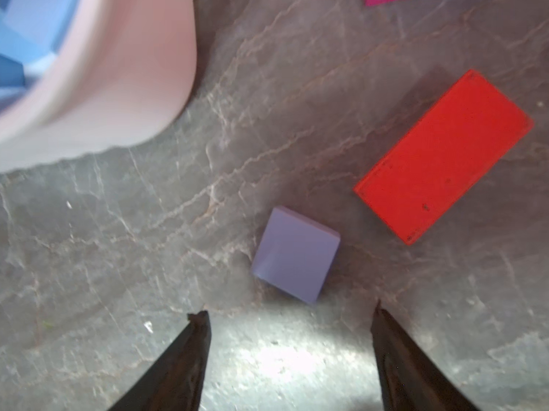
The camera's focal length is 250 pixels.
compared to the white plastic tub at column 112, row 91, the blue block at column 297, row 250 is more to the right in this shot.
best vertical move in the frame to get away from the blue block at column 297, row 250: down
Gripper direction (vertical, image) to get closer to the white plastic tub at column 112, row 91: up.
